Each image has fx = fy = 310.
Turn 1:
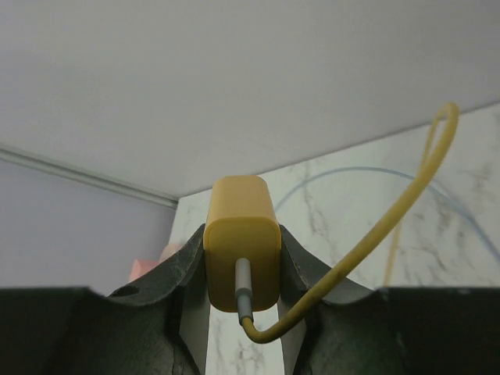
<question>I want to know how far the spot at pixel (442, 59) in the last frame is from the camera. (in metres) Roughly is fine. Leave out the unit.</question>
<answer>0.21</answer>
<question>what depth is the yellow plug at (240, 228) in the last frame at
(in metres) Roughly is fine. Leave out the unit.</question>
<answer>0.11</answer>
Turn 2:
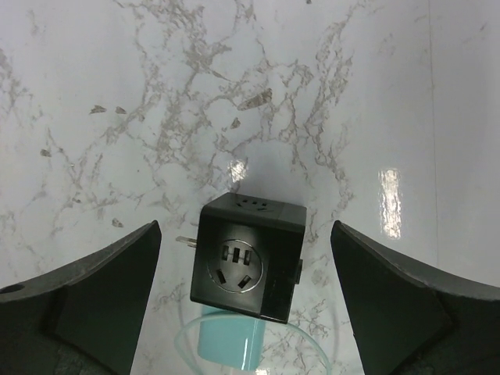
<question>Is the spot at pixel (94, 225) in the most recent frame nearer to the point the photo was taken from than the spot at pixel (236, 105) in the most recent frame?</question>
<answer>No.</answer>
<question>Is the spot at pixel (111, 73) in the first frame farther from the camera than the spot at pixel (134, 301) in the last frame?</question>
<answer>Yes.</answer>
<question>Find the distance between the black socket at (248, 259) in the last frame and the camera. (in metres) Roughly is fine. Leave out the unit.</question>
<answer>0.17</answer>
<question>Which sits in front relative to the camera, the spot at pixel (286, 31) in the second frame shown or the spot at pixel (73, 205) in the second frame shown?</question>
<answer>spot at pixel (286, 31) in the second frame shown</answer>
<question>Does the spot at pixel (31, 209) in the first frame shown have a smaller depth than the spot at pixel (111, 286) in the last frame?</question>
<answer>No.</answer>
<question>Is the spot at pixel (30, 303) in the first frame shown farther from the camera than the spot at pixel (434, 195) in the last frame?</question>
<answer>No.</answer>
